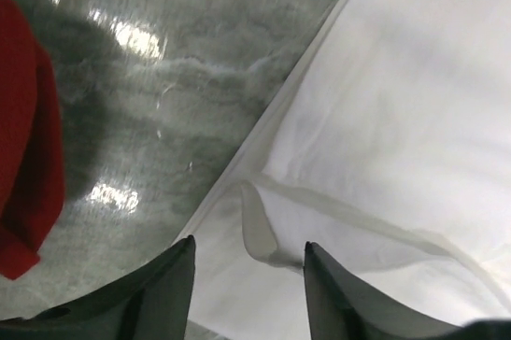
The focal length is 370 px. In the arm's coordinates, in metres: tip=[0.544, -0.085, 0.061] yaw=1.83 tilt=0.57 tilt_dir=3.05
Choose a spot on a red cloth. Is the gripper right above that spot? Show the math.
Red cloth: at (15, 164)
Where the gripper would land: (235, 210)
Offset right in the image ≈ -0.066 m
Offset up in the image ≈ 0.045 m
Image right, in the arm's axes = (cos(yaw), sin(yaw)) = (cos(1.83), sin(1.83)) = (-0.256, 0.967)
Image up, in the arm's axes = (-sin(yaw), cos(yaw)) = (-0.967, -0.256)
Move = offset right × image right + offset up × image up = -0.066 × (-0.256, 0.967) + 0.045 × (-0.967, -0.256) = (-0.027, -0.075) m
New position = tip + move = (0.544, -0.085) + (-0.027, -0.075) = (0.517, -0.160) m
Length of the move = √((-0.027)² + (-0.075)²) = 0.080 m
Lined up (within 0.02 m)? 0.080 ≥ 0.02, so no
